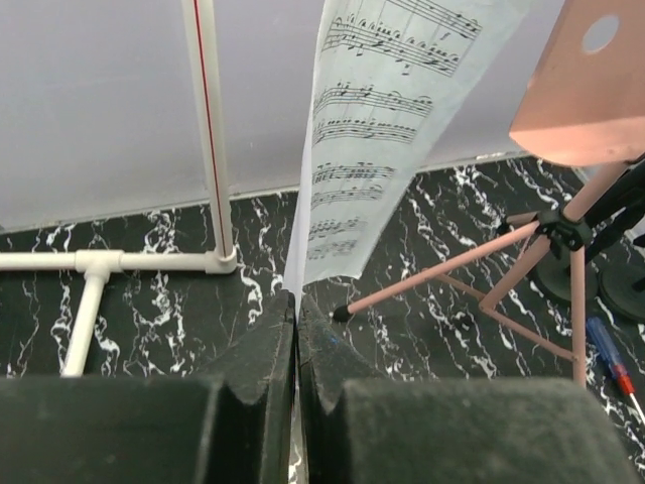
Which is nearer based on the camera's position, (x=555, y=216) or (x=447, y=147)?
(x=555, y=216)

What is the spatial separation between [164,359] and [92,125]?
0.35m

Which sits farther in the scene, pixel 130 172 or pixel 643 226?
pixel 643 226

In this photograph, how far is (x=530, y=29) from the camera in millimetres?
717

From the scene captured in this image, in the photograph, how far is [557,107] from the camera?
0.26m

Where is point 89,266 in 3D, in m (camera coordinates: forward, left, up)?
(0.636, 0.351, -0.037)

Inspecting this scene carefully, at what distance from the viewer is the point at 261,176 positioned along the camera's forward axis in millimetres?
792

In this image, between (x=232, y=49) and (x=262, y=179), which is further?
(x=262, y=179)

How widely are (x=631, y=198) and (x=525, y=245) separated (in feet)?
0.74

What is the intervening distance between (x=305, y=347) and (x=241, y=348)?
1.4 cm

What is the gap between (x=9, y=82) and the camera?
528mm

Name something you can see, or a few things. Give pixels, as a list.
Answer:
- white sheet-music page (376, 131)

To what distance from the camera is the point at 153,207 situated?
2.452ft

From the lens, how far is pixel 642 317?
0.72 metres

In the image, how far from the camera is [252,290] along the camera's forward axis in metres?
0.68

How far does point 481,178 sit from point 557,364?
38.1 cm

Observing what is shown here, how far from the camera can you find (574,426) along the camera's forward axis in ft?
0.10

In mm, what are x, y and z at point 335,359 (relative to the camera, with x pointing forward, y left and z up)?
(87, -2, -23)
